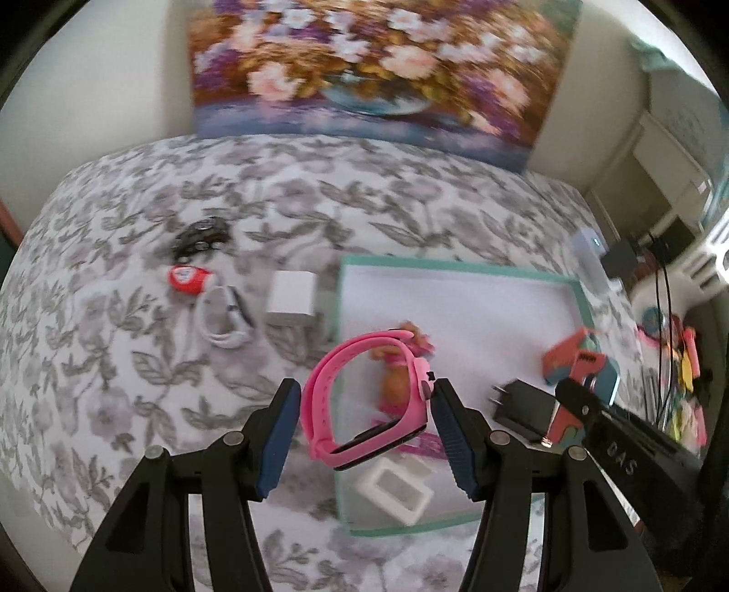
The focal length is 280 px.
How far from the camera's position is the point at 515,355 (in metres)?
0.25

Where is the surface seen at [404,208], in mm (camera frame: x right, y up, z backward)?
(51, 127, -321)

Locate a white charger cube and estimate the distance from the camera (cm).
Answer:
[292,296], 23.0 cm

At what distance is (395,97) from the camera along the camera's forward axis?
0.33m

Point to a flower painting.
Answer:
(365, 68)

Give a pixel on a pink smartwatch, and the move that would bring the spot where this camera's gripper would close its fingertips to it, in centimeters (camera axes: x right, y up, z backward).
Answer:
(365, 401), offset (0.2, -3.8, -9.1)

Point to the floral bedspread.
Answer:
(114, 364)

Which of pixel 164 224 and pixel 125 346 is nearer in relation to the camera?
pixel 125 346

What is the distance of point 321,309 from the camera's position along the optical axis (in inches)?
10.01

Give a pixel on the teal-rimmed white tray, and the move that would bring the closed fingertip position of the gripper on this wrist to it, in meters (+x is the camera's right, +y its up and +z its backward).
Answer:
(456,268), offset (0.093, 0.078, -0.134)

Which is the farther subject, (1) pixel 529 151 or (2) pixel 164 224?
(1) pixel 529 151

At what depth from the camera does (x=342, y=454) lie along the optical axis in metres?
0.10

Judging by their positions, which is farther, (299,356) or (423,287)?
(423,287)

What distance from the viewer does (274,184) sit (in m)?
0.32

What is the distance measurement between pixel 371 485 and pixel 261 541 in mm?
112

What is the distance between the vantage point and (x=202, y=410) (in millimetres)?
202

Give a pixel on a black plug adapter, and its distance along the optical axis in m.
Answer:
(520, 405), 0.204 m

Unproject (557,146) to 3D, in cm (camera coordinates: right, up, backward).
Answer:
(40.4, 34.6, -40.0)

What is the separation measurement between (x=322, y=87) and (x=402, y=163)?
17.4 cm

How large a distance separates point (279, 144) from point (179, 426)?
1.321 ft

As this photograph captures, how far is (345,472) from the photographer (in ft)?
0.64

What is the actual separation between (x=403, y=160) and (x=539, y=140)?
322 millimetres

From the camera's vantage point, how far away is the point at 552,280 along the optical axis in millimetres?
278
